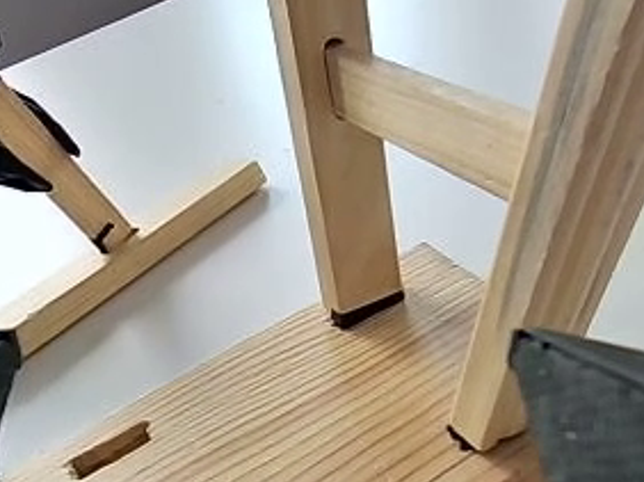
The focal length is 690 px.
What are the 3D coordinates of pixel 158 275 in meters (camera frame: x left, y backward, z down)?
(0.099, -0.416, 0.021)

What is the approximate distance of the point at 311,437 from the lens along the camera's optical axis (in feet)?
0.871

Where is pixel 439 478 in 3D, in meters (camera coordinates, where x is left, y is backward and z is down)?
(-0.041, -0.237, 0.083)

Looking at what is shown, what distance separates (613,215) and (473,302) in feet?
0.418

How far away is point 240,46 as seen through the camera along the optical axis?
2.276 ft

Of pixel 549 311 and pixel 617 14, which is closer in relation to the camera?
pixel 617 14

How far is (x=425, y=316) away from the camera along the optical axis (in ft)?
1.002

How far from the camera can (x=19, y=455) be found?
12.71 inches

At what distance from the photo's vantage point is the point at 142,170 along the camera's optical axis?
1.758ft

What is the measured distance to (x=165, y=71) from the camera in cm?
68.6

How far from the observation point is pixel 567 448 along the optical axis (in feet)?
0.276

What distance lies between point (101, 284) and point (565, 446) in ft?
1.171

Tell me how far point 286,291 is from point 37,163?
0.502ft

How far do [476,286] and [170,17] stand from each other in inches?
24.60

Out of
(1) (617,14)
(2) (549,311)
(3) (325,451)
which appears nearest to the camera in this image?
(1) (617,14)

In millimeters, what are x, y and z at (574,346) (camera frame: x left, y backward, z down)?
(-31, -87, 13)

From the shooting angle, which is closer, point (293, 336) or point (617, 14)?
point (617, 14)

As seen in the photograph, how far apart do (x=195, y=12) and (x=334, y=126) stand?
0.595 m

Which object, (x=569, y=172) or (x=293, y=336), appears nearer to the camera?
(x=569, y=172)

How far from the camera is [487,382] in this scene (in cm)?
22.2

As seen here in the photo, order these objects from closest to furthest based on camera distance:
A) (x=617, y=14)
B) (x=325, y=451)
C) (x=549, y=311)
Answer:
(x=617, y=14), (x=549, y=311), (x=325, y=451)

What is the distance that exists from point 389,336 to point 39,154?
217 millimetres

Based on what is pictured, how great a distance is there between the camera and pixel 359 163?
0.932 feet
